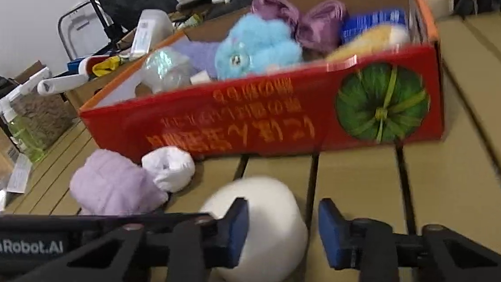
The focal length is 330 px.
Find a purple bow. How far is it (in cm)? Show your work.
Position in the image: (316, 31)
Opposite edges: (251, 8), (340, 29)
Apparent size = √((340 - 251)² + (29 - 8)²) = 91 px
Physical size ≈ 10.2 cm
Distance from the camera = focal length × physical size / apparent size = 330 × 10.2 / 91 = 37.0 cm
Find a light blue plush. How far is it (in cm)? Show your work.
Position in the image: (256, 45)
Opposite edges: (217, 50), (290, 38)
Apparent size = √((290 - 217)² + (50 - 38)²) = 74 px
Physical size ≈ 7.5 cm
Distance from the camera = focal length × physical size / apparent size = 330 × 7.5 / 74 = 33.4 cm
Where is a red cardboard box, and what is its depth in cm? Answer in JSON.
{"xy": [382, 97], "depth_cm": 18.9}
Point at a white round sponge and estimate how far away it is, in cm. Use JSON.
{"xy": [276, 241], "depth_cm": 15.1}
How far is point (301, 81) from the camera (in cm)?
19.6
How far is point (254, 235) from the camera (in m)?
0.153
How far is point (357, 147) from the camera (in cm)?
22.1
